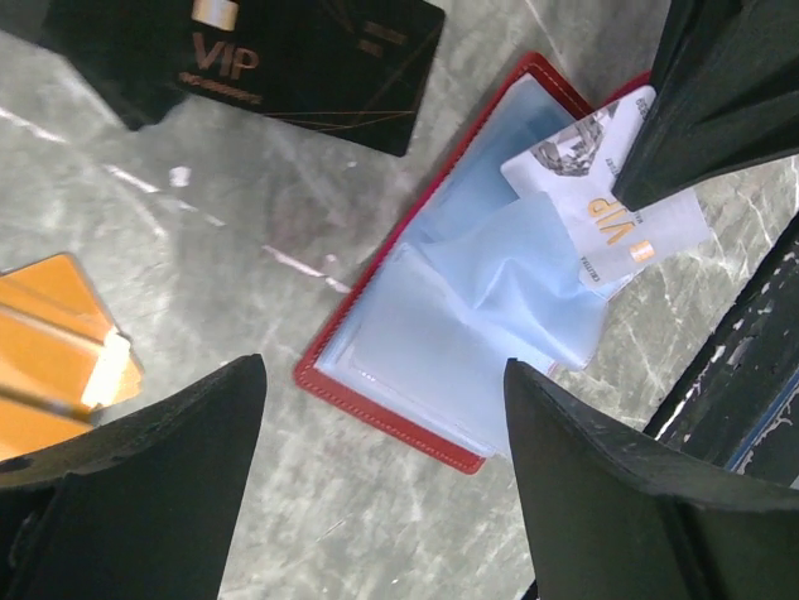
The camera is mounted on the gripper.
Operator: Should the TCP slide left or right to align with the red cover at (444, 451)? Reply in plain English.
Robot: Right, as far as I can tell.
Operator: How much approach distance remains between the fingertips and the red cover at (444, 451)? Reply in plain English.
Robot: 3 cm ahead.
